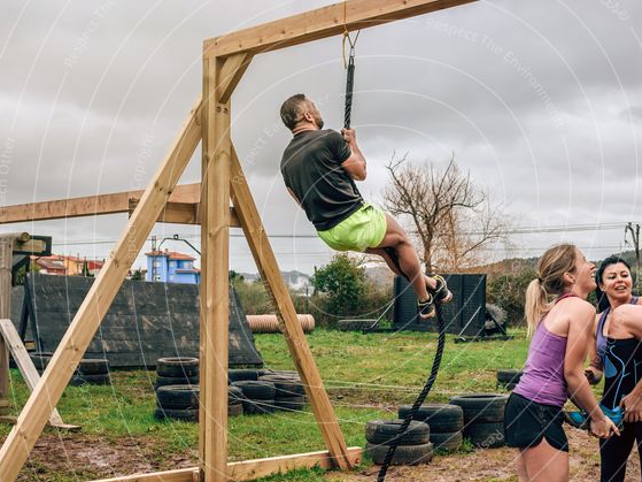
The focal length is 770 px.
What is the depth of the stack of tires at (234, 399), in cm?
905.5
